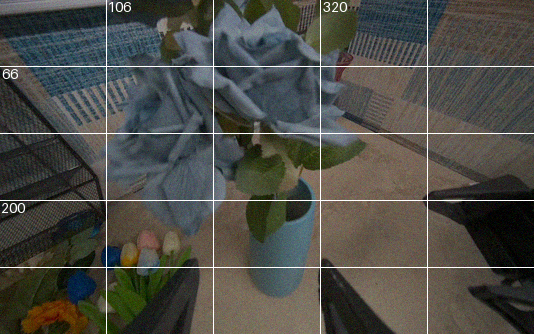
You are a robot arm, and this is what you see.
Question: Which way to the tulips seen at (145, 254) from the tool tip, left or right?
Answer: Left.

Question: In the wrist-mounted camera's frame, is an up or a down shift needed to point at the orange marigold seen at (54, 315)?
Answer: Down.

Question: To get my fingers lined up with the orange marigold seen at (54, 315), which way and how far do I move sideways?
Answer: 30.2 cm to the left.

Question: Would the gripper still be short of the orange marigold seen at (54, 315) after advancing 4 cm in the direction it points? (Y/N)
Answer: Y.

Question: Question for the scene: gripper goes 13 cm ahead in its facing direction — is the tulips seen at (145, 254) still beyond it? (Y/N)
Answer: Y.

